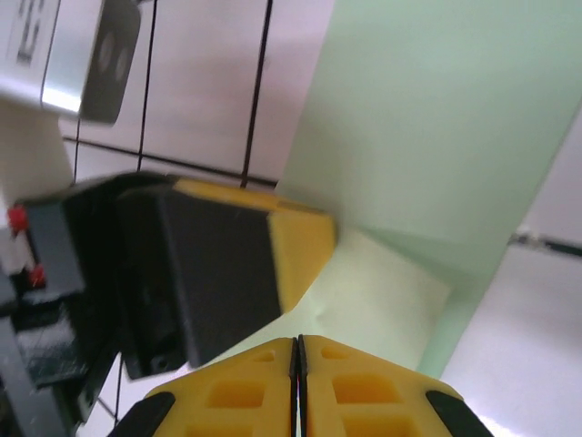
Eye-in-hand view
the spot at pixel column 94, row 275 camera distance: 9.5 cm.
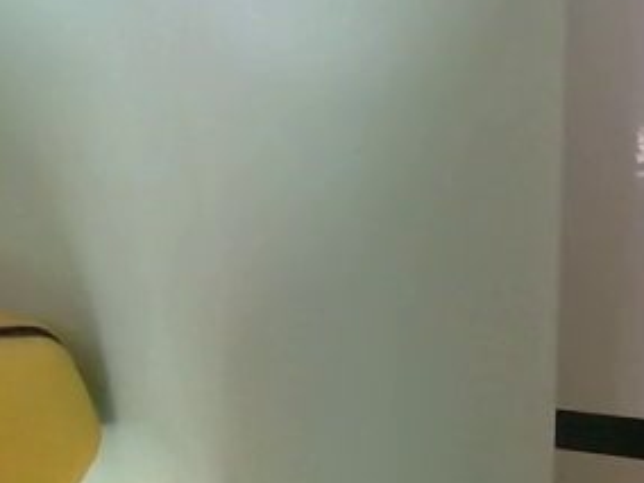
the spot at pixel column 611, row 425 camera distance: 8.2 cm.
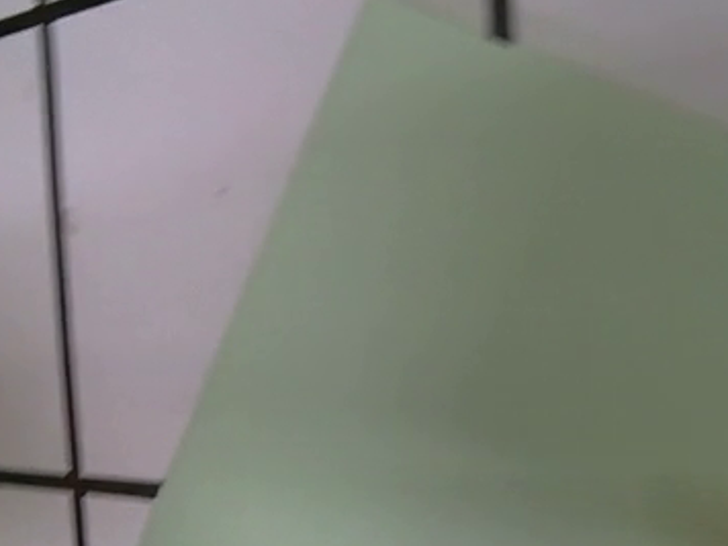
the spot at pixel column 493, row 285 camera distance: 12.6 cm.
